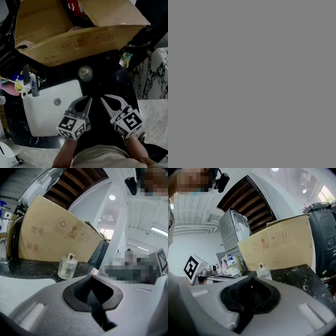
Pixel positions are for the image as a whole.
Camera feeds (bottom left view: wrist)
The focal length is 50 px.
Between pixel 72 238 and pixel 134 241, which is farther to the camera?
pixel 134 241

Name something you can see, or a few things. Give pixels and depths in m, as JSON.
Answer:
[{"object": "bottle", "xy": [67, 265], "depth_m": 0.166}]

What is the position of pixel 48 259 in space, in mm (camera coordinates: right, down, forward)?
(-194, 43, 242)

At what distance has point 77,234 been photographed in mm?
267

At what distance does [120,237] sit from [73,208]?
1.640 meters

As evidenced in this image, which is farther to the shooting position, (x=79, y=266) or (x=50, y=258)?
(x=79, y=266)

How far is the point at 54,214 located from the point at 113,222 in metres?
5.929

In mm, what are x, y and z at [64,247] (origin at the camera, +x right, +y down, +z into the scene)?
(-105, -24, 266)

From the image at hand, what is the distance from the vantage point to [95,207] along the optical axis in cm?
61.8

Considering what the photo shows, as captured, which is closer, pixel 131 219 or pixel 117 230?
pixel 117 230

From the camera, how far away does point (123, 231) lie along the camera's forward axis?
106.2cm

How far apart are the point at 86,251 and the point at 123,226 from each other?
53.29 inches

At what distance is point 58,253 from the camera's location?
0.262m

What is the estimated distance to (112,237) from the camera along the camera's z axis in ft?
3.874

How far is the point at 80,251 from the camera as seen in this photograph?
0.347 metres

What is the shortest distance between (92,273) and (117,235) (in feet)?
4.154

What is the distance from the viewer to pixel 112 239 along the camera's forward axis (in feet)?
3.827

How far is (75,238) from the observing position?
273 mm
